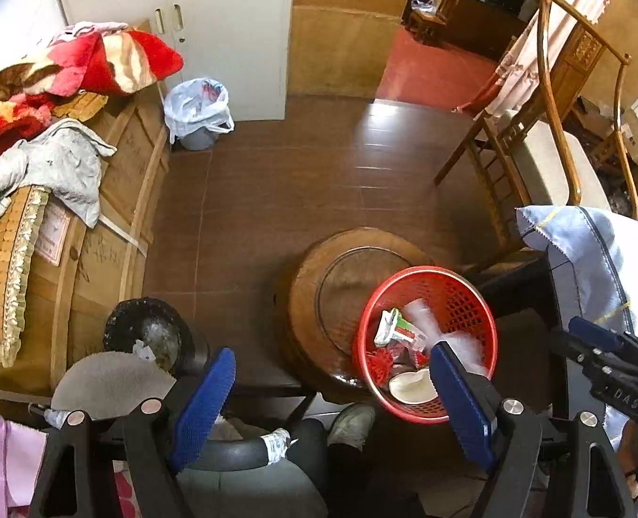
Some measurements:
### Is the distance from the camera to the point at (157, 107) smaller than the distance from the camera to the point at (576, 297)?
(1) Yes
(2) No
2

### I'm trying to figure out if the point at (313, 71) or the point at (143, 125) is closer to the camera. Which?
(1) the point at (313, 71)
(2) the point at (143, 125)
2

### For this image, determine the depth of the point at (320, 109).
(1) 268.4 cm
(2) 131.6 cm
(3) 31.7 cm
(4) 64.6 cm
2

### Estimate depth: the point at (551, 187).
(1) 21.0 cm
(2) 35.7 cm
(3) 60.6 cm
3

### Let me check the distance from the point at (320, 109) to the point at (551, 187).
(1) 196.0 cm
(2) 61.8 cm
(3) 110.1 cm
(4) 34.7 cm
3

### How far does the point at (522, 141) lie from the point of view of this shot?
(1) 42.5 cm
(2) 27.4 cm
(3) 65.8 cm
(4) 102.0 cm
3

